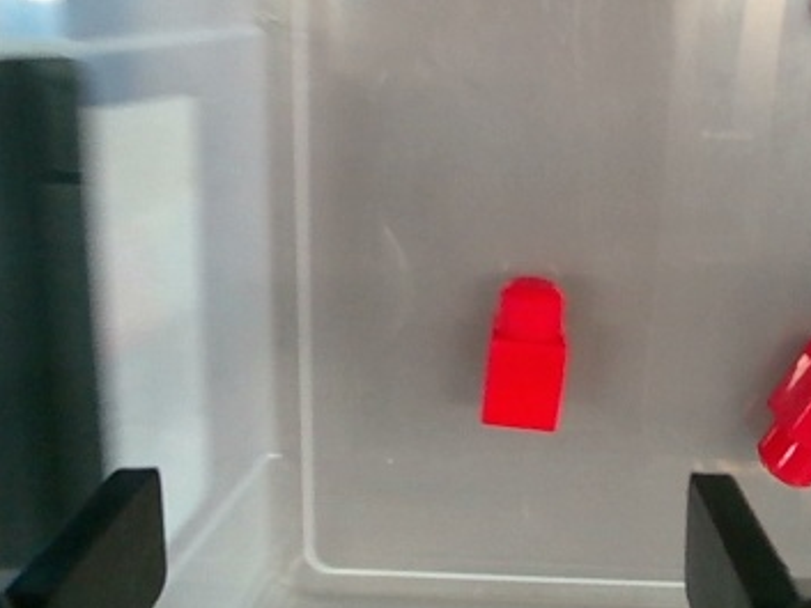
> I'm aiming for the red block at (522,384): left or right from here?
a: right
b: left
a: right
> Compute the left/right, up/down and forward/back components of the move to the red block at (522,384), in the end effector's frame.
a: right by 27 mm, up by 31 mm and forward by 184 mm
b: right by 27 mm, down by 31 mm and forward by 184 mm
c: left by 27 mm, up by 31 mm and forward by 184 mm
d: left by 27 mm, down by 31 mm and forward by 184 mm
b: right by 27 mm, down by 31 mm and forward by 184 mm
